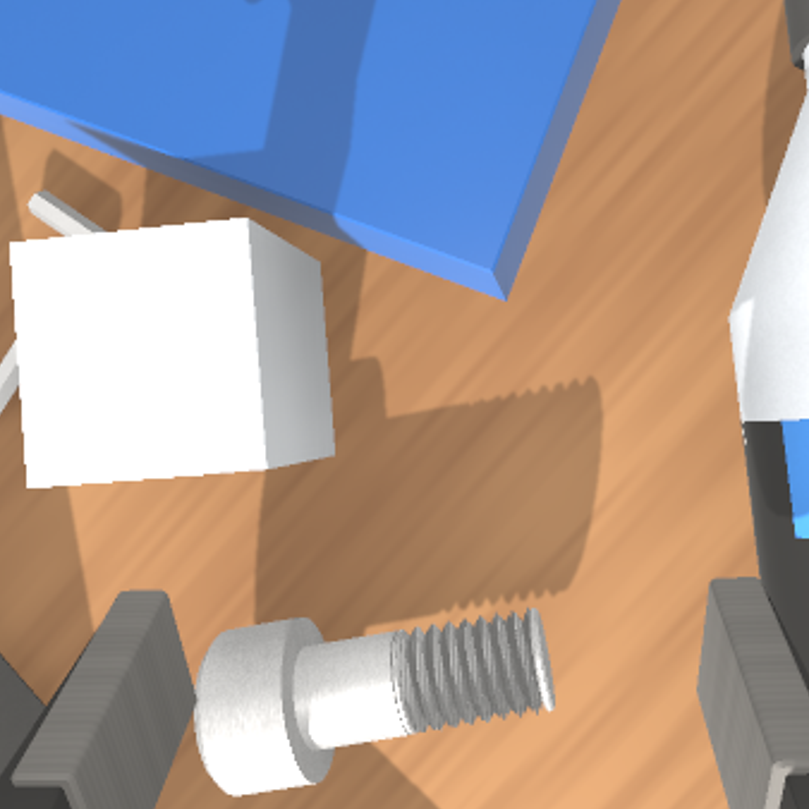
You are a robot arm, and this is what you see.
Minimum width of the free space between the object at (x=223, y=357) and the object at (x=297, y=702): 1.2 in
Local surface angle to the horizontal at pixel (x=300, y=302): 90°
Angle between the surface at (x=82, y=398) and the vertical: 90°
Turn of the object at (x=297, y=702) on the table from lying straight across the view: 11°
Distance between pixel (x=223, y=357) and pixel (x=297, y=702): 2.6 in
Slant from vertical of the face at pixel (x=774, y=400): 21°
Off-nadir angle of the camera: 11°
